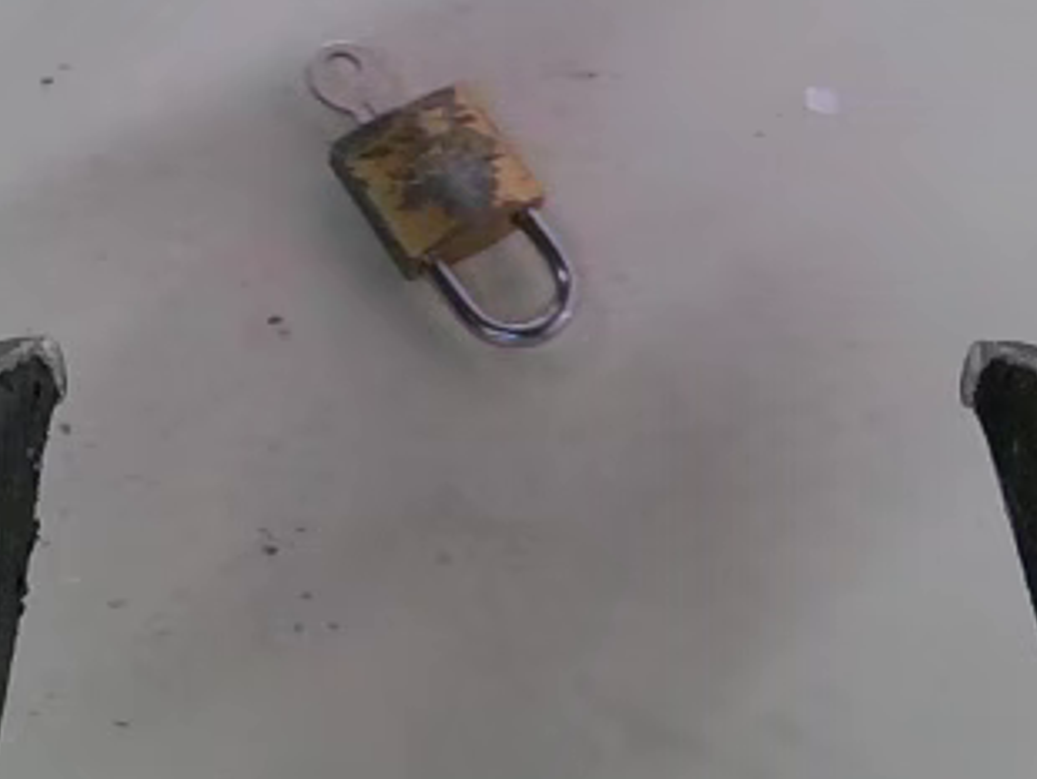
**Before I do anything, I need to know how wide the brass padlock is. (Unit: meters) Reply in plain English.**
The brass padlock: about 0.022 metres.

**Let me know the depth of the brass padlock. (Unit: meters) Reply in plain English.**
The brass padlock sits about 0.183 metres away.

